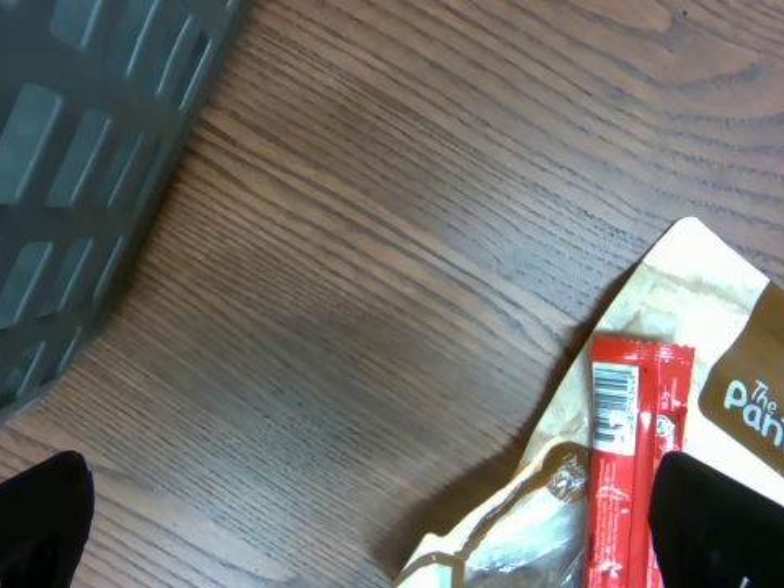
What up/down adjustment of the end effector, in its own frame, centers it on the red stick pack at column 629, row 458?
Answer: The TCP, moving up or down in the end effector's frame to center on the red stick pack at column 629, row 458, needs to go 6.6 cm down.
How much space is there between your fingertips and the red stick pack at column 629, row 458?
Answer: The Euclidean distance from the gripper fingertips to the red stick pack at column 629, row 458 is 14.1 cm.
